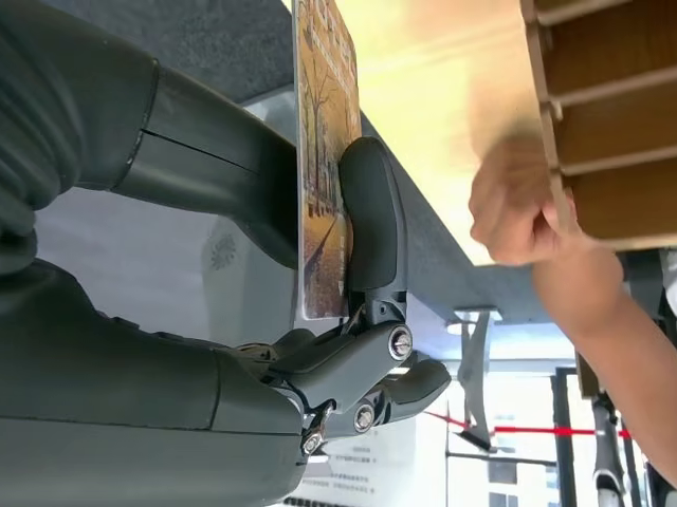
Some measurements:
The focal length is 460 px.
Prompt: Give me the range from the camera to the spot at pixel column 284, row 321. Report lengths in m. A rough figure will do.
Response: about 1.32m

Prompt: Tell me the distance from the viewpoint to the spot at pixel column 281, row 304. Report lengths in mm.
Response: about 1335mm

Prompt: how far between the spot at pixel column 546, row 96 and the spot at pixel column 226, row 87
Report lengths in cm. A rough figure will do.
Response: about 152cm

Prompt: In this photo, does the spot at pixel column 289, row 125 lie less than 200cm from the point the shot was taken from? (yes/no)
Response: yes

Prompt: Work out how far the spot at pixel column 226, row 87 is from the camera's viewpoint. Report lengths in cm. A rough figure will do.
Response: about 152cm

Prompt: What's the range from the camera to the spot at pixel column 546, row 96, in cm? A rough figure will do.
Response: about 15cm

